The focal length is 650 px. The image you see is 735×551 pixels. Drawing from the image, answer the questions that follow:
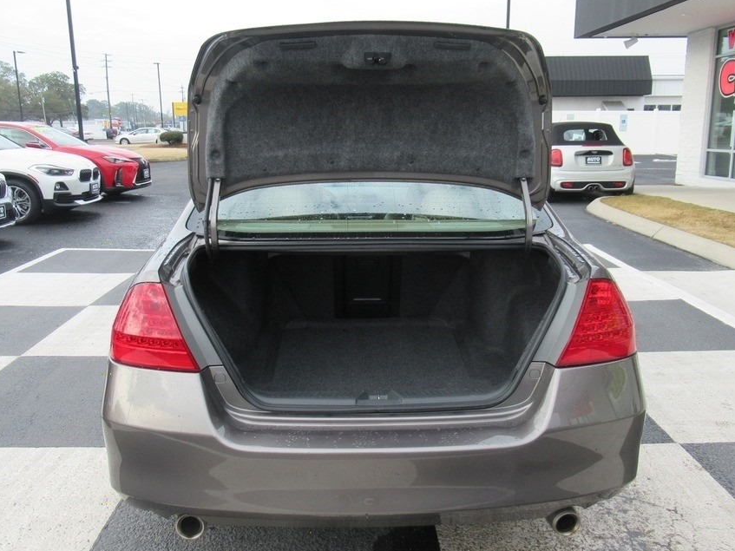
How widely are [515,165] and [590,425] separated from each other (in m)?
1.18

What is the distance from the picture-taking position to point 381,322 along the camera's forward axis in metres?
3.65

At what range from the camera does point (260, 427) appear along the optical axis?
1903mm

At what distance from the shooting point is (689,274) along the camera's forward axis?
254 inches

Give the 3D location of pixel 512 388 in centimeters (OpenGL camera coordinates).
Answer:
(45, -35, -201)

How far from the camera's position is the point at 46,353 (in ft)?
14.1

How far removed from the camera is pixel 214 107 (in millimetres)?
2468

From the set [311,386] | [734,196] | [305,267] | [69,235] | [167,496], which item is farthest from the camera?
[734,196]

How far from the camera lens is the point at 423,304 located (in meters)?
3.71

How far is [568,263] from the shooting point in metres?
2.24

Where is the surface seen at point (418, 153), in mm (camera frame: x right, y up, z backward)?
(219, 523, -2754)

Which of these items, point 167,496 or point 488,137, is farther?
point 488,137

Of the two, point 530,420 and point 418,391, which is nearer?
point 530,420

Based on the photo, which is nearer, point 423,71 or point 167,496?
point 167,496

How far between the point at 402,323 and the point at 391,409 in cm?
168

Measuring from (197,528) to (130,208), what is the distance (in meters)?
10.4

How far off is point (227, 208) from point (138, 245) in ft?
19.5

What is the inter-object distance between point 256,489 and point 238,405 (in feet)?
0.88

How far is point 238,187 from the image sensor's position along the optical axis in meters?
2.65

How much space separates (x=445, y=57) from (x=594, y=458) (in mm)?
1474

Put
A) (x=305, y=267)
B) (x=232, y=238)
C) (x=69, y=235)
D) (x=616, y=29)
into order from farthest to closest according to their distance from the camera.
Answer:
(x=616, y=29) → (x=69, y=235) → (x=305, y=267) → (x=232, y=238)

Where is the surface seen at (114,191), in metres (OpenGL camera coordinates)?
(-4.69, 1.56, -11.98)

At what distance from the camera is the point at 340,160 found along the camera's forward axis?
273 cm
